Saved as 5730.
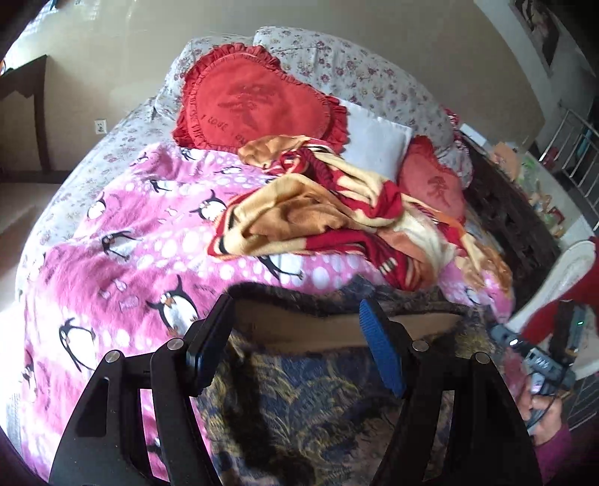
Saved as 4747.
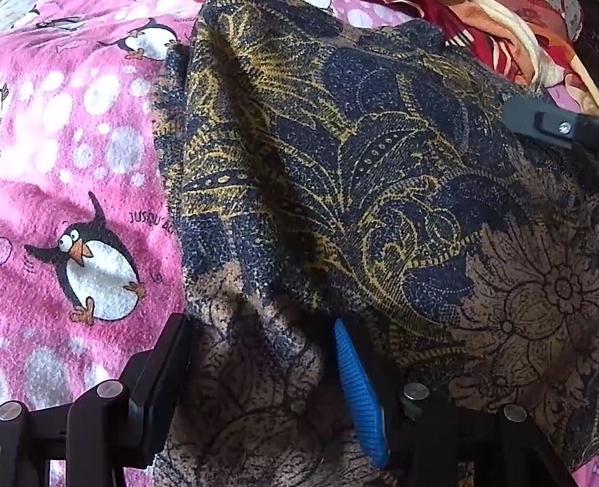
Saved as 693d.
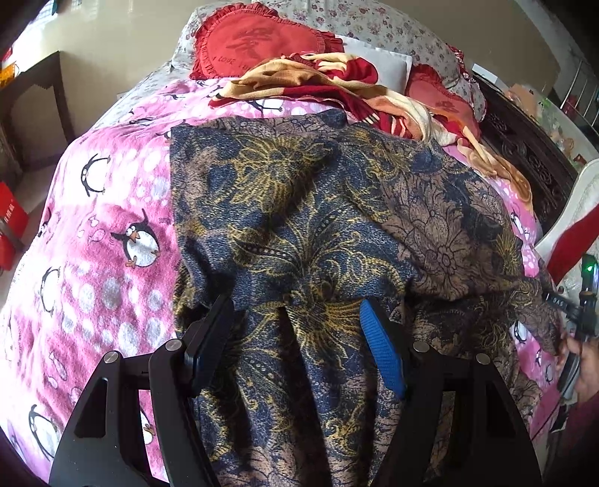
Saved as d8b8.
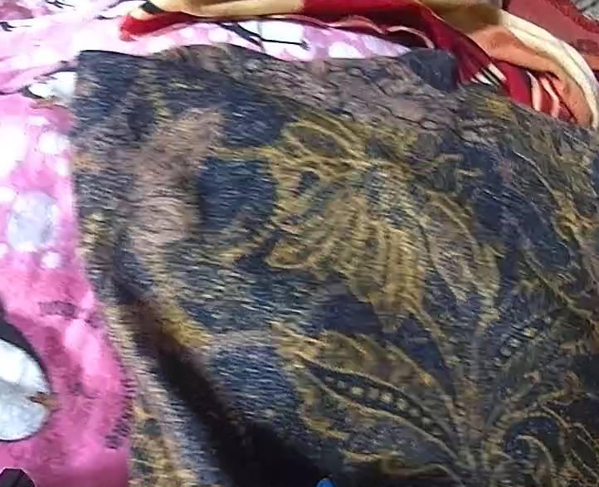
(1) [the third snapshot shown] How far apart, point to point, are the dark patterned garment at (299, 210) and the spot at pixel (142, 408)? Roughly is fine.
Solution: ~193mm.
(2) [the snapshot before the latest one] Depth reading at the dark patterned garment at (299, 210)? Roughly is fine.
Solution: ~176mm.
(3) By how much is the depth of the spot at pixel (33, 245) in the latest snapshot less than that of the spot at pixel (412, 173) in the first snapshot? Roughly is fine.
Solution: 567mm.
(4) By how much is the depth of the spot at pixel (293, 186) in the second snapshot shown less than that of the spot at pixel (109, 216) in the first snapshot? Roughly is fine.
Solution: 104mm.
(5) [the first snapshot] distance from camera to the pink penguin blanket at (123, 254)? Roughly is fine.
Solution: ~196mm.
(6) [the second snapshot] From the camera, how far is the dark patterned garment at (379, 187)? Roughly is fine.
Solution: ~139mm.
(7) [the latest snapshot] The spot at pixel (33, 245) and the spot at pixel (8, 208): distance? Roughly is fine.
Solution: ~18mm.
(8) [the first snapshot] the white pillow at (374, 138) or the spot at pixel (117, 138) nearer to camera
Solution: The spot at pixel (117, 138).
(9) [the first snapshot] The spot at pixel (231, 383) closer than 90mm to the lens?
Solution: No.
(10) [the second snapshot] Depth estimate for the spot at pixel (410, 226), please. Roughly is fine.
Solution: ~141mm.
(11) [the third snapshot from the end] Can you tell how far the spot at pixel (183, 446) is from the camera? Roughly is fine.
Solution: ~85mm.
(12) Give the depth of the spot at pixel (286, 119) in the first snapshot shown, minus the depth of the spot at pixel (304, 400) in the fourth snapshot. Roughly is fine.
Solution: 347mm.
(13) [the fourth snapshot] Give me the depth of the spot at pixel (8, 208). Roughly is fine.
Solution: ~152mm.
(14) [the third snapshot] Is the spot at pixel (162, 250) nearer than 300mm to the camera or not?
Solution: Yes.
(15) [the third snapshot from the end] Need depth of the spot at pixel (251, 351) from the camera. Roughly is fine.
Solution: ~105mm.
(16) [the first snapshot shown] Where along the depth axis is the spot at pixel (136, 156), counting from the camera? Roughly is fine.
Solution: ~363mm.
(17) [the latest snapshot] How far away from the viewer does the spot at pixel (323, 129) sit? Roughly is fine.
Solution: ~171mm.
